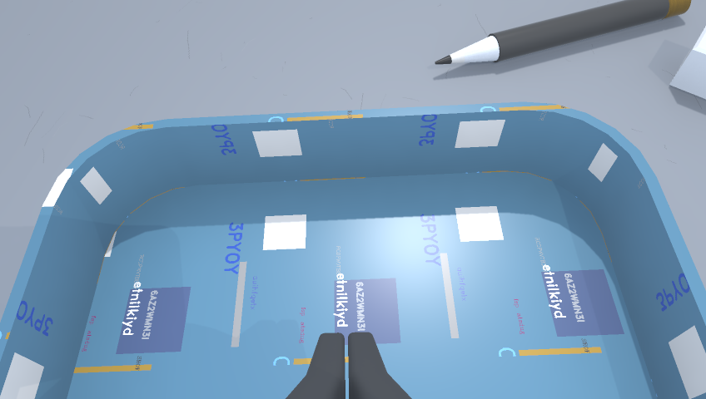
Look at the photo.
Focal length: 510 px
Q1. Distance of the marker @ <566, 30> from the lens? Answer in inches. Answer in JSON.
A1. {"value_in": 9.9}

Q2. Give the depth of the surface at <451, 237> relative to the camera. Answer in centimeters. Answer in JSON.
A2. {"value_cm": 20.0}

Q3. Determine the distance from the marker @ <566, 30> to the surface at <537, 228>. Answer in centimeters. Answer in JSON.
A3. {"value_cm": 11.1}

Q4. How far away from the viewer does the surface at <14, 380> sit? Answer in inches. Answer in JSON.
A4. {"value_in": 5.8}

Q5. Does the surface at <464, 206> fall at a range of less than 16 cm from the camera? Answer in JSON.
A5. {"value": false}

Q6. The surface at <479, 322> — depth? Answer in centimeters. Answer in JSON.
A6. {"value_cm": 18.1}

